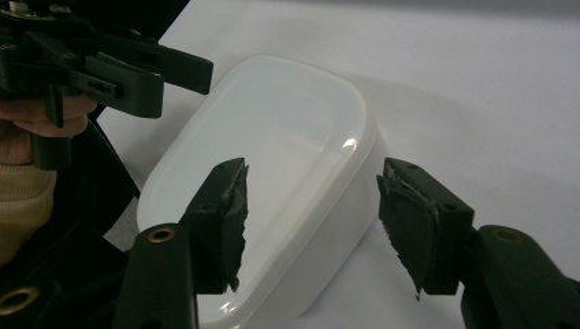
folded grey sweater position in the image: Not in this picture
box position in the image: (274,178)
